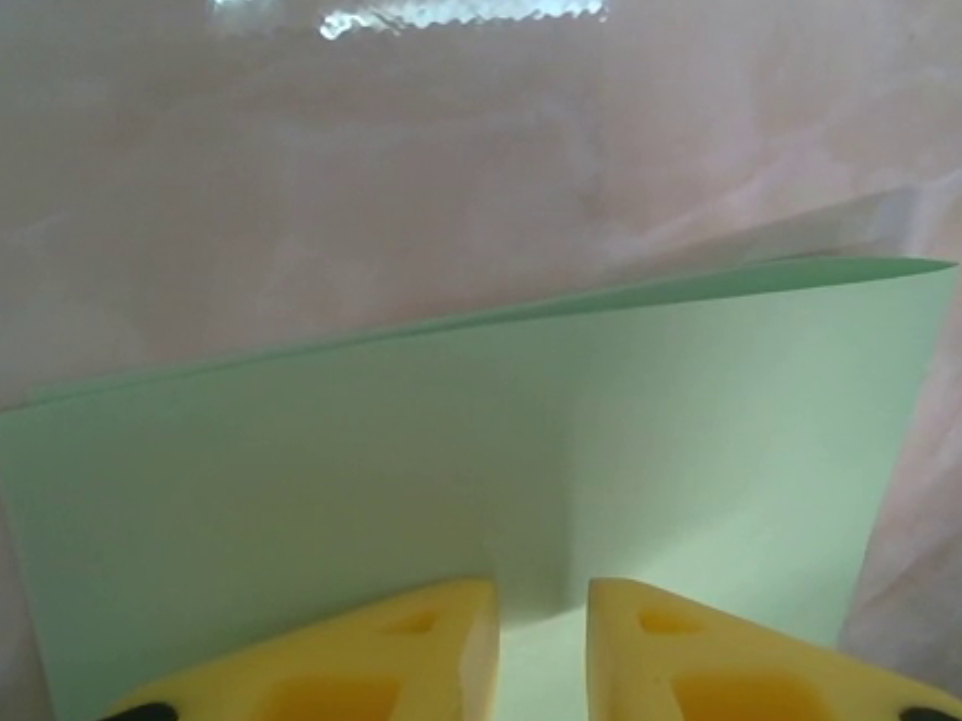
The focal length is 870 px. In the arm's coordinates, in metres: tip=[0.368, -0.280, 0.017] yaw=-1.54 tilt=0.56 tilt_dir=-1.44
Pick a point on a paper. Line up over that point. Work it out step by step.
Paper: at (688, 434)
Where the gripper would land: (524, 602)
Error right in the picture ~ 0.020 m
Error up in the picture ~ 0.015 m
Picture right, in the arm's axes = (cos(yaw), sin(yaw)) = (cos(-1.54), sin(-1.54)) = (0.031, -1.000)
Picture up, in the arm's axes = (-sin(yaw), cos(yaw)) = (1.000, 0.031)
Move = error right * picture right + error up * picture up = 0.020 * (0.031, -1.000) + 0.015 * (1.000, 0.031) = (0.016, -0.020) m
Goal = tip + move = (0.368, -0.280) + (0.016, -0.020) = (0.384, -0.300) m
Distance to move = sqrt(0.016**2 + (-0.020)**2) = 0.026 m
Lined up to begin with (within 0.02 m)? 0.026 >= 0.02, so no
